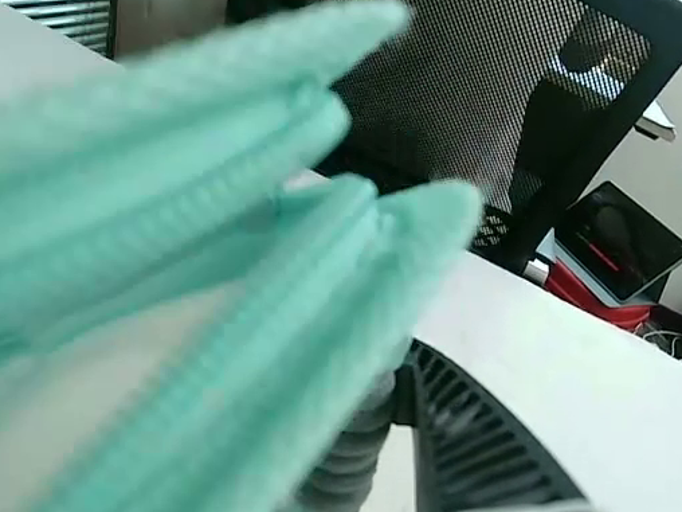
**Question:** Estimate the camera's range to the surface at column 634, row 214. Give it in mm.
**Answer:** 1473 mm

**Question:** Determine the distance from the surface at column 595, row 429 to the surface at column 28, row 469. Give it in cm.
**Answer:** 29.5 cm

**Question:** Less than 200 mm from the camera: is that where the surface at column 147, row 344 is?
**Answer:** nope

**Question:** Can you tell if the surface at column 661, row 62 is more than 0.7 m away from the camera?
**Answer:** nope

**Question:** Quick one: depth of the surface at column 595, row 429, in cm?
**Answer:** 35.4 cm

